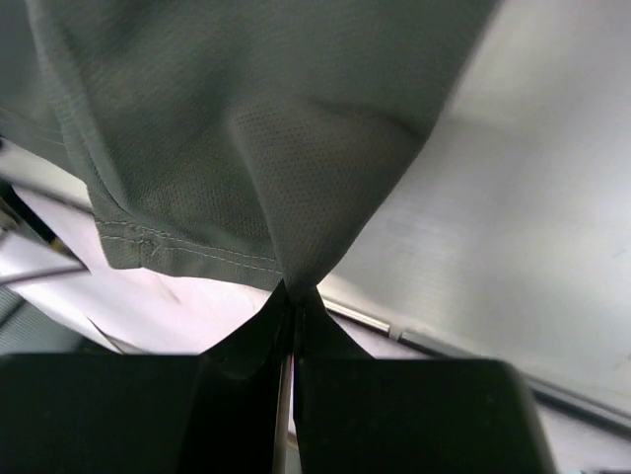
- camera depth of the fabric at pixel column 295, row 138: 10 centimeters
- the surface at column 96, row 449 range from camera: 3 centimeters
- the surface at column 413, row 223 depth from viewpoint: 12 centimeters
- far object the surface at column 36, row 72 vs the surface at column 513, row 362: The surface at column 513, row 362
